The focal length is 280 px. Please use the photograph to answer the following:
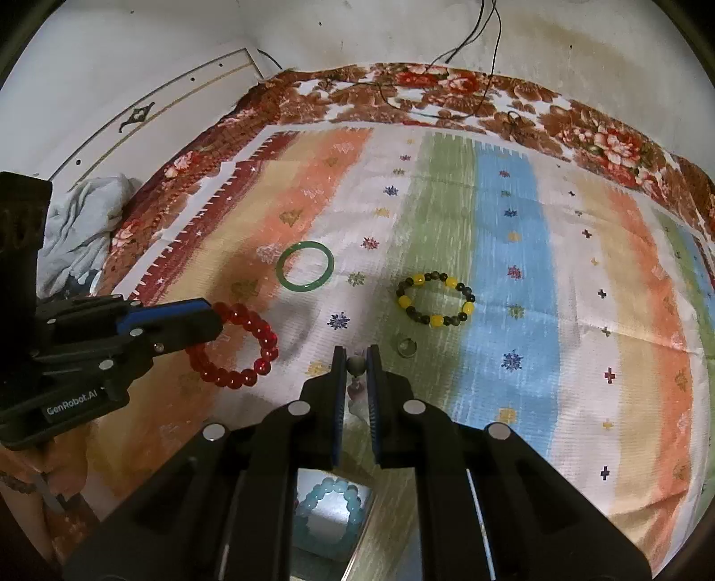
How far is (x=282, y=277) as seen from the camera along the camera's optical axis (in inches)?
13.16

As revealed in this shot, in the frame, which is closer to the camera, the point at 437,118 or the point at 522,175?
the point at 522,175

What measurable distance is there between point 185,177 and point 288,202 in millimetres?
351

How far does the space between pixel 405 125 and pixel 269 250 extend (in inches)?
17.05

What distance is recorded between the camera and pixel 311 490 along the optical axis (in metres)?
0.194

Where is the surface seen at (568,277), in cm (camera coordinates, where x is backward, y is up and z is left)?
(-28.4, 1.5, -28.0)

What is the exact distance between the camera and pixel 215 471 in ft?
0.167

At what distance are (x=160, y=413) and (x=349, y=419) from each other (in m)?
0.224

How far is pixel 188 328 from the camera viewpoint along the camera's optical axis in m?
0.119

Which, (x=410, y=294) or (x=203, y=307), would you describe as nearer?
(x=203, y=307)

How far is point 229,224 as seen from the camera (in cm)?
41.1

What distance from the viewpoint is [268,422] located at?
71 millimetres

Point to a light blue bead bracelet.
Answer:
(330, 500)

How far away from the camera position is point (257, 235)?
1.266 feet

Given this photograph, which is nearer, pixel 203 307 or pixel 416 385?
pixel 203 307

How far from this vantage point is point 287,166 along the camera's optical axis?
0.488m

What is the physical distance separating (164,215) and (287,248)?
0.340m

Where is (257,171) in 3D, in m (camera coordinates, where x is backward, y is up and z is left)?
(-0.496, 0.239, 0.204)
